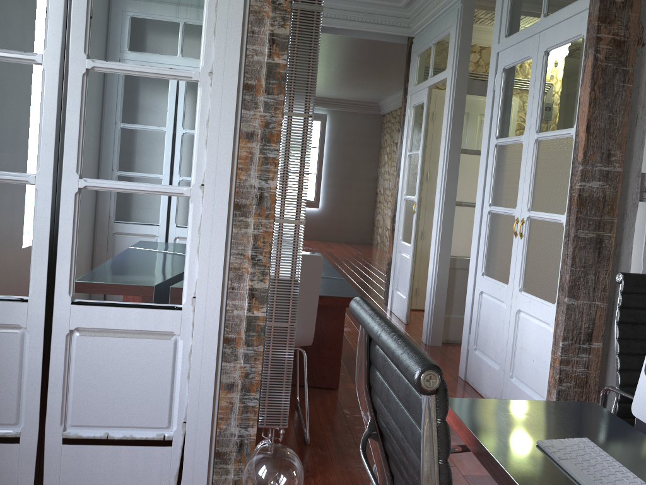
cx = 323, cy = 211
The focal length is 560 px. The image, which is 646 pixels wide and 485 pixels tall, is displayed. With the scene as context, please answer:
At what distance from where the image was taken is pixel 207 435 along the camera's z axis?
215cm

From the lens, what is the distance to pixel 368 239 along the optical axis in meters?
12.1

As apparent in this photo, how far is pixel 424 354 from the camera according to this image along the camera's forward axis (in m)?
0.76

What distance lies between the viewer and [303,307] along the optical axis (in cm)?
257

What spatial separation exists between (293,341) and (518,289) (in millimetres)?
1574

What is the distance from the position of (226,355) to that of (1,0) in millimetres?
1512

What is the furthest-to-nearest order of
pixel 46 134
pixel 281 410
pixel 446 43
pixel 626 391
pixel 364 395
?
1. pixel 446 43
2. pixel 281 410
3. pixel 46 134
4. pixel 626 391
5. pixel 364 395

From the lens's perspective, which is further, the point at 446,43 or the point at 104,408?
the point at 446,43

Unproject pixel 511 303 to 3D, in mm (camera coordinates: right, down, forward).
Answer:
(1083, 528, 3201)

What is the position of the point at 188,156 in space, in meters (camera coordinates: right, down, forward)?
(-0.50, -0.20, 2.10)

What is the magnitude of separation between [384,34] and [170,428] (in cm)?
476

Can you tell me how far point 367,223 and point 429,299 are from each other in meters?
7.57

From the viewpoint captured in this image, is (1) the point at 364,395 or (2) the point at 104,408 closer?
(1) the point at 364,395

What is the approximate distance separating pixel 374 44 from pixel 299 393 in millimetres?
4890

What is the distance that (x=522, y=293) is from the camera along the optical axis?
10.2 ft

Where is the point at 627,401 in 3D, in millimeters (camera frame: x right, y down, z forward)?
(997, 624, 1830)

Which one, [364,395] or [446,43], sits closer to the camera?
[364,395]

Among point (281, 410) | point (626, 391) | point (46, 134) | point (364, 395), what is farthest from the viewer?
point (281, 410)

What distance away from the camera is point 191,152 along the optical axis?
2097mm

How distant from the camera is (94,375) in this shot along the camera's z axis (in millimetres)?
2098

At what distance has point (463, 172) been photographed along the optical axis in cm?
460

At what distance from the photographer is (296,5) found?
205 centimetres

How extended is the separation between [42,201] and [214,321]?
761 millimetres
